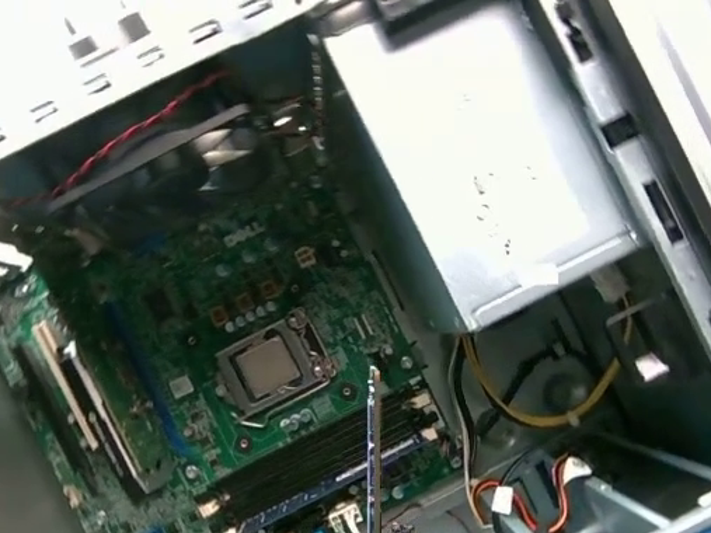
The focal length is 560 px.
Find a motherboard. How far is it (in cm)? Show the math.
Pixel: (188, 368)
Endpoints: (48, 457), (387, 299)
Size in the image = √((387 - 48)² + (457 - 299)²) = 374 px
True size ≈ 24.4 cm
Distance = focal length · true size / size in the image = 560 · 24.4 / 374 = 36.5 cm
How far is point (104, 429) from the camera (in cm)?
29.1
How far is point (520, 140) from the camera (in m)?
0.221
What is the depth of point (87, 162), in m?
0.213
